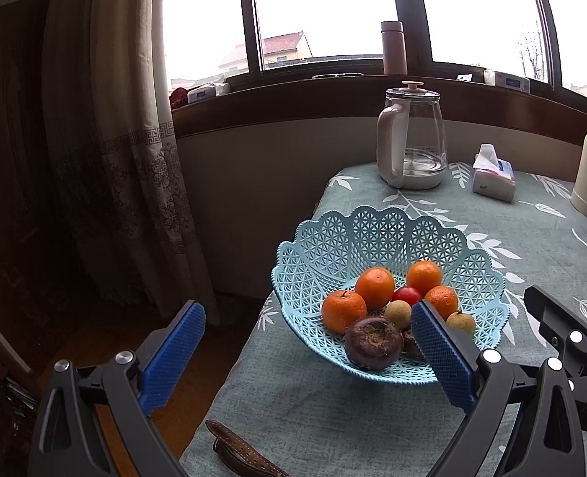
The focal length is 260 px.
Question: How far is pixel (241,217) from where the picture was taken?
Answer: 920 millimetres.

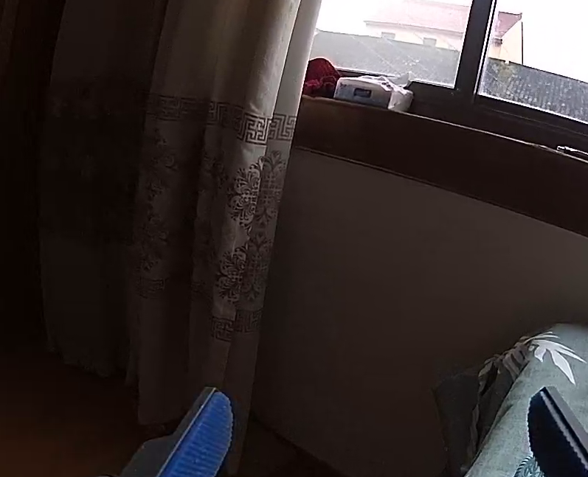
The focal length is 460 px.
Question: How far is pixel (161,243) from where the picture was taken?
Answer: 976 millimetres.

